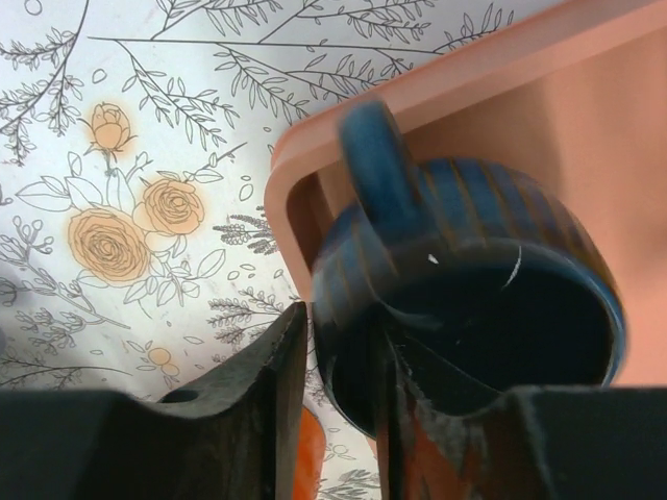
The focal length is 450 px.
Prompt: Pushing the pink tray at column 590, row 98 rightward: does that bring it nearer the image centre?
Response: No

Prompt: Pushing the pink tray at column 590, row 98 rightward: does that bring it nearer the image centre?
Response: No

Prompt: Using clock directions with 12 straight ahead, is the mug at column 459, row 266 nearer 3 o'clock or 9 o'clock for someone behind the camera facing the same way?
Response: 3 o'clock

